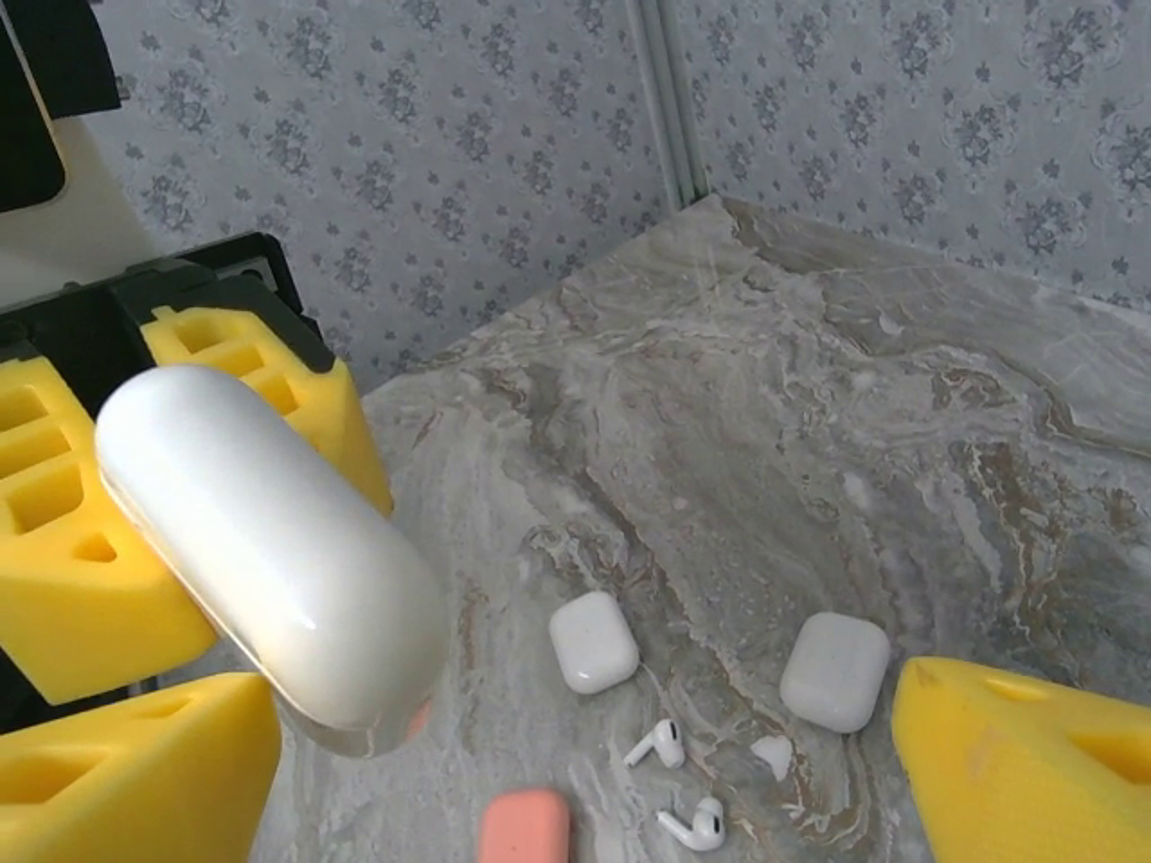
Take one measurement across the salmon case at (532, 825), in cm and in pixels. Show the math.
True span ≈ 4.5 cm
Edge pixels: (481, 825), (572, 825)
Span in the image = 572 - 481 = 91 px
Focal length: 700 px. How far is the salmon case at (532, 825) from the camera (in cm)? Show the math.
Depth = focal length * true span / span in the image = 700 * 4.5 / 91 = 34.6 cm
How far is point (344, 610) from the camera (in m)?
0.081
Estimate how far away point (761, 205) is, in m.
0.801
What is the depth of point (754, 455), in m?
0.497
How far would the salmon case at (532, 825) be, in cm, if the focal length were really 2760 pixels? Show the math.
Depth = focal length * true span / span in the image = 2760 * 4.5 / 91 = 136.5 cm
